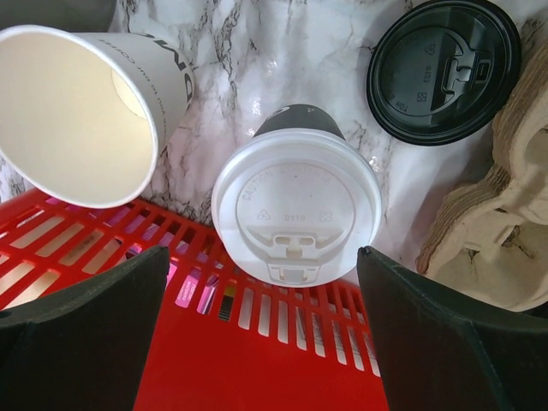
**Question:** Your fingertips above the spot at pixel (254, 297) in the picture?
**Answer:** yes

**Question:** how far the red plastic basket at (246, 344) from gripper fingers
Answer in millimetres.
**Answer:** 99 mm

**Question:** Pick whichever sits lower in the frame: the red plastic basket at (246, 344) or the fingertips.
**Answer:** the red plastic basket at (246, 344)

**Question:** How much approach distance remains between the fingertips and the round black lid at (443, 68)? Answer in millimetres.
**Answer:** 135 mm

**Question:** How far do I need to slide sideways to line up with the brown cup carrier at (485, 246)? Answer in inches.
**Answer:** 7.3 in right

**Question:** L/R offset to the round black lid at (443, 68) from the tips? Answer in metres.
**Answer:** 0.119 m right

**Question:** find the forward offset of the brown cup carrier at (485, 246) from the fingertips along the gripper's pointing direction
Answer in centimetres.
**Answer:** 7.7 cm

